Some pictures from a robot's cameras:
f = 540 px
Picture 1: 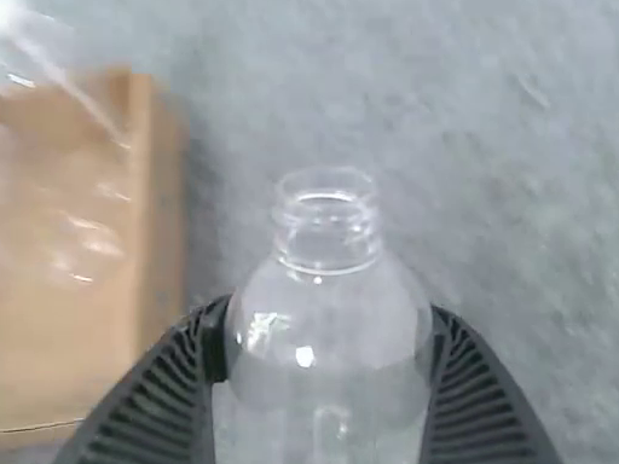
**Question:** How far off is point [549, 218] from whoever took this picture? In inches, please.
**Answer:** 10.3

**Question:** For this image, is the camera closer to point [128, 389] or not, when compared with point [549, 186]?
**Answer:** Yep.

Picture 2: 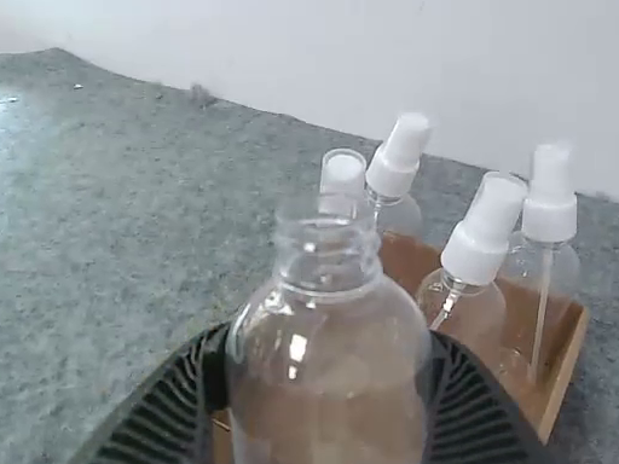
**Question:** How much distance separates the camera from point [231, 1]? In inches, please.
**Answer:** 20.0

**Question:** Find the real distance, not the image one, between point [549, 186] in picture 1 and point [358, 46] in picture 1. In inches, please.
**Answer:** 5.4

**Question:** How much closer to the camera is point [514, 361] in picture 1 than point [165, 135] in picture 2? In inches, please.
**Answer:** 11.7

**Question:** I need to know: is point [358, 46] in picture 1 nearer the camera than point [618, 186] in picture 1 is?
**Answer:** Nope.

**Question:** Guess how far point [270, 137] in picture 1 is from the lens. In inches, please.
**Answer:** 11.9

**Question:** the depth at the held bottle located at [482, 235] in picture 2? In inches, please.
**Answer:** 8.2

